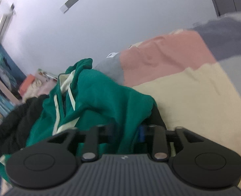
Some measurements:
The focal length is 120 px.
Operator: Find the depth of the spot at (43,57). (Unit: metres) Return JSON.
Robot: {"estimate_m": 1.459}
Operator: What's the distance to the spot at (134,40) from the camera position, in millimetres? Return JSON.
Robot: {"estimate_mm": 1262}
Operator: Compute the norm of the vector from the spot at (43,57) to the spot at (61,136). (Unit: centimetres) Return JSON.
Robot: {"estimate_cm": 186.4}
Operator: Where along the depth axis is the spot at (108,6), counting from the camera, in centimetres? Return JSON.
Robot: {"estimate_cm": 101.0}
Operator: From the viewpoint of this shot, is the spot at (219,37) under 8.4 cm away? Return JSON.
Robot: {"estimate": false}
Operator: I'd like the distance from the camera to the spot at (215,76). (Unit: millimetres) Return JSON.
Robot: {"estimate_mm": 157}
